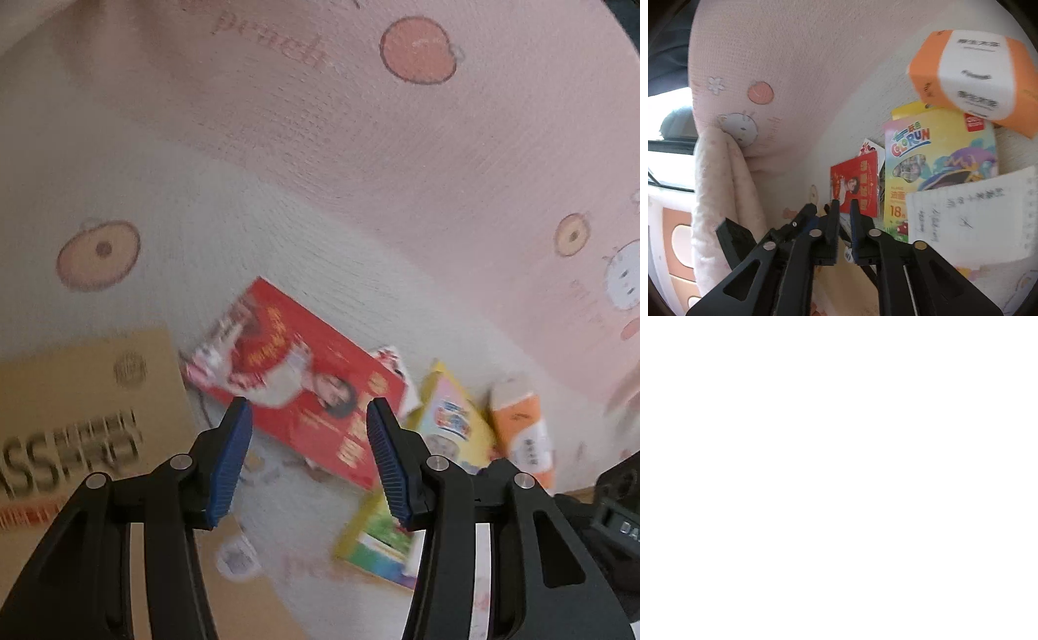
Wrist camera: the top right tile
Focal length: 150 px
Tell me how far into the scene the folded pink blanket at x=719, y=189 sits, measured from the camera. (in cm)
25.0

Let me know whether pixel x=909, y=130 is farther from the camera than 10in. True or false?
false

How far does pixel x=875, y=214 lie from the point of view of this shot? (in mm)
196

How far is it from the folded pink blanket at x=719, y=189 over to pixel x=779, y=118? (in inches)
9.1

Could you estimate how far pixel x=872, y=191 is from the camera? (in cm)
20.6

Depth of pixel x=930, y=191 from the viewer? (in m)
0.119

